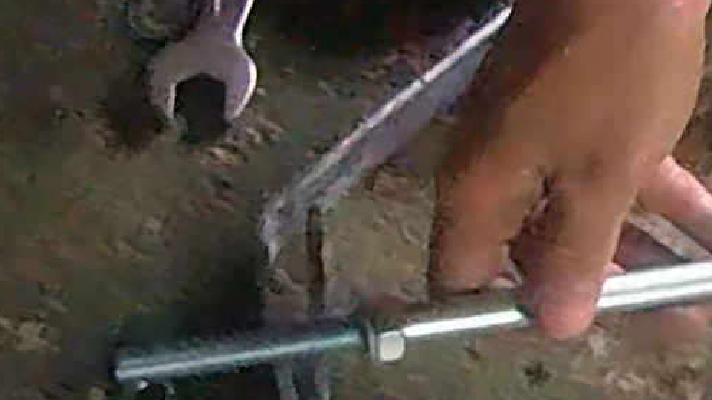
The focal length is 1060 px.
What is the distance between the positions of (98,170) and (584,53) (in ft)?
0.661

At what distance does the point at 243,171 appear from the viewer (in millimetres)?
417

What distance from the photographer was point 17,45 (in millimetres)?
425

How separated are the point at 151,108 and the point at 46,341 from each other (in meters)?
0.097

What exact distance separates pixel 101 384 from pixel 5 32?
0.148m

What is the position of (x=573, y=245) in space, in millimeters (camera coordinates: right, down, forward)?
(64, 13, 314)

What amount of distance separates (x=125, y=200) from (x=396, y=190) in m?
0.103

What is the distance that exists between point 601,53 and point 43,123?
228 mm

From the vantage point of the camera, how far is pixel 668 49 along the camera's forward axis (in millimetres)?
291

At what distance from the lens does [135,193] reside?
40.6 centimetres

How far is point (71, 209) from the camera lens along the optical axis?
0.402 metres

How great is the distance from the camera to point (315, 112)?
16.82 inches

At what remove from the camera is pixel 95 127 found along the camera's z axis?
41.4cm

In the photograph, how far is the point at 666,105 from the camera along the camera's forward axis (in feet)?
0.963

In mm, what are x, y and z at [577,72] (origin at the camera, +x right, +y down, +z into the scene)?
(61, -35, 291)

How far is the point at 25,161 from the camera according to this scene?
0.408 meters

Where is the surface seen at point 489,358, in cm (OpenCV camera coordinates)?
(4.9, 5.8, 39.0)

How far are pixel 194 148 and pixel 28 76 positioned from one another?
0.244ft
